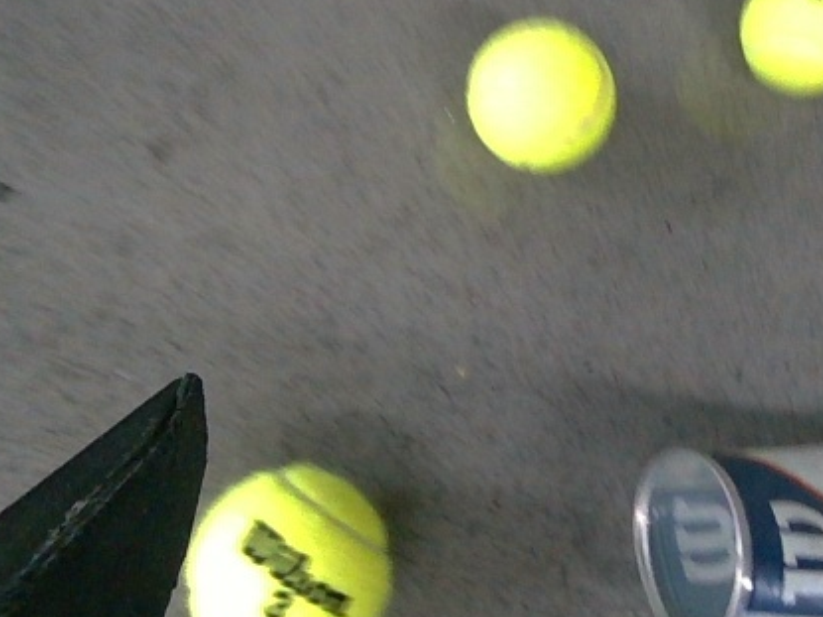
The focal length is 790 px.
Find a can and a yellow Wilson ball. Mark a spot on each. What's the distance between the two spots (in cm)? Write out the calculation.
Can: pixel (760, 558), depth ≈ 29.0 cm
Yellow Wilson ball: pixel (288, 576), depth ≈ 26.5 cm
Gap in the image plane ≈ 16.9 cm
Depth gap = 29.0 - 26.5 = 2.5 cm
Straight-line distance = √(gap in the image plane² + depth gap²) = √(16.9² + 2.5²) = 17.1 cm
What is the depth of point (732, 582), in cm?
29.2
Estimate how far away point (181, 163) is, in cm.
37.0
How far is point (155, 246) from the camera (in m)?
0.352
